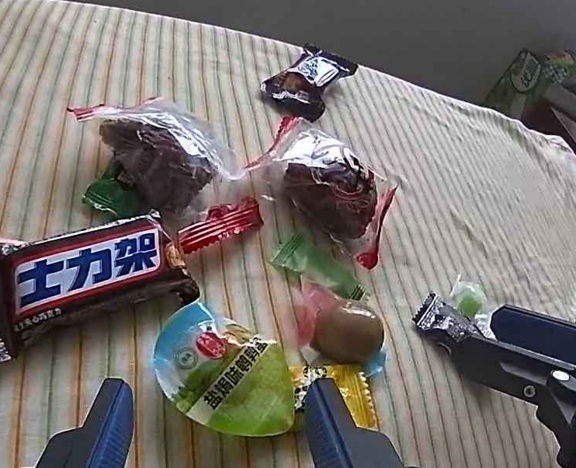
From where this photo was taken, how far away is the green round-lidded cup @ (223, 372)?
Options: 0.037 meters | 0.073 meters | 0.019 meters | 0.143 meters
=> 0.143 meters
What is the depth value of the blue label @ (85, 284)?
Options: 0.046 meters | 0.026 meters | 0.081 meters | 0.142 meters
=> 0.142 meters
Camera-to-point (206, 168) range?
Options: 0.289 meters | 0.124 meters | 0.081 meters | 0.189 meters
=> 0.189 meters
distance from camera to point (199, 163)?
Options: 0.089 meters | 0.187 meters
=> 0.187 meters
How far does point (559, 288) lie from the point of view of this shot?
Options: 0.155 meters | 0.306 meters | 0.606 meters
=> 0.306 meters
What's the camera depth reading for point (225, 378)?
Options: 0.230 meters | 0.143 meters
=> 0.143 meters
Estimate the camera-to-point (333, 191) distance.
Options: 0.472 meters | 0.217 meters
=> 0.217 meters
